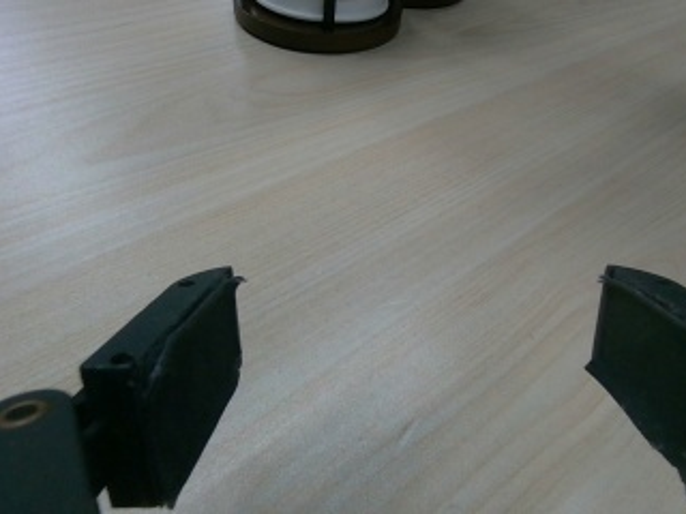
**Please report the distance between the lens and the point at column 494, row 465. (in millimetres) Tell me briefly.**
The depth is 125 mm.

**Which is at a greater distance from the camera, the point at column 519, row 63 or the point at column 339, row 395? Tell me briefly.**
The point at column 519, row 63 is the farther one.

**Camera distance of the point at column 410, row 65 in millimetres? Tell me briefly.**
Roughly 274 mm.

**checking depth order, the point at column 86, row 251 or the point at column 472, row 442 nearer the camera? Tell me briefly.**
That's the point at column 472, row 442.

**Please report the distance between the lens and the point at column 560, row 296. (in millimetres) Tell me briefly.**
The point at column 560, row 296 sits about 165 mm away.

